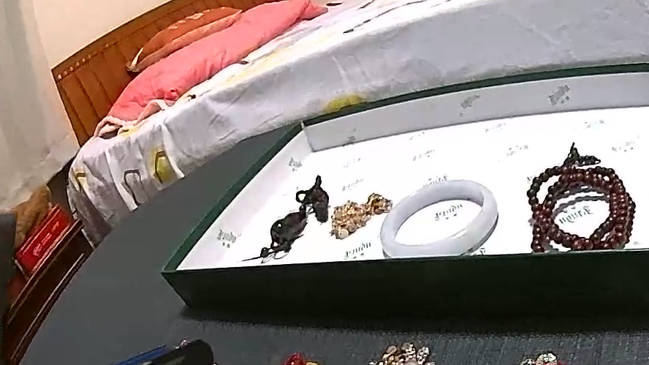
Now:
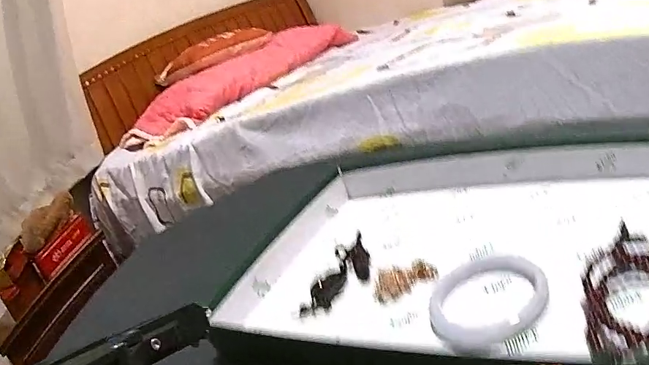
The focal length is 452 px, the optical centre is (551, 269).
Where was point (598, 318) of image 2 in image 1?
[545, 233]
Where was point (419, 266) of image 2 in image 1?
[375, 201]
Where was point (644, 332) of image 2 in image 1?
[591, 242]
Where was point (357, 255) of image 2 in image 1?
[317, 197]
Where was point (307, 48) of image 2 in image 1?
[276, 23]
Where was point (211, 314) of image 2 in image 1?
[175, 266]
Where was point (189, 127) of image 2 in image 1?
[161, 108]
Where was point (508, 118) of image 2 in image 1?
[470, 68]
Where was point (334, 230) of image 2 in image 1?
[296, 179]
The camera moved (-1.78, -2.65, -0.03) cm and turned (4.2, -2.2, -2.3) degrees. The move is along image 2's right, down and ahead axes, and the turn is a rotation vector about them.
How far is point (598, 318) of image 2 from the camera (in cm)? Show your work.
In image 1: (545, 233)
Lens distortion: small
Corrected for the turn = (545, 233) rotated by (-4.2, 2.2, 2.3) degrees = (563, 266)
Shift in y = 266 − 318 = -52 px
Pixels from centre = 266 − 269 = -3 px
Depth = (focal length × move down − pixels from centre × move ahead) ÷ shift = (452 × (-2.65) − (-3) × (-0.03)) ÷ (-52) = (-1197.8 − 0.09) ÷ (-52) = -1197.89 ÷ (-52) = 23.0 cm
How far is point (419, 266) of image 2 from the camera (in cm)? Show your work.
In image 1: (375, 201)
Lens distortion: too large to triangulate
Depth by eye ≈ 28.3 cm
